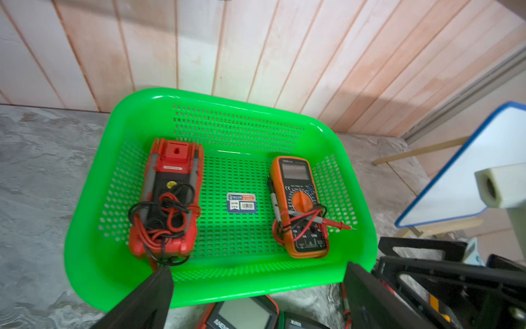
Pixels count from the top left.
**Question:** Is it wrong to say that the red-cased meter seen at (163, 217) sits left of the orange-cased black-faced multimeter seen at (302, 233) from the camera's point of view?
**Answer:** no

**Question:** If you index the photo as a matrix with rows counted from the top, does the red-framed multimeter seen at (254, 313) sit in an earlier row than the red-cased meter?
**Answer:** no

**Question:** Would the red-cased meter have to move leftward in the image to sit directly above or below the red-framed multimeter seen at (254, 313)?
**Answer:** no

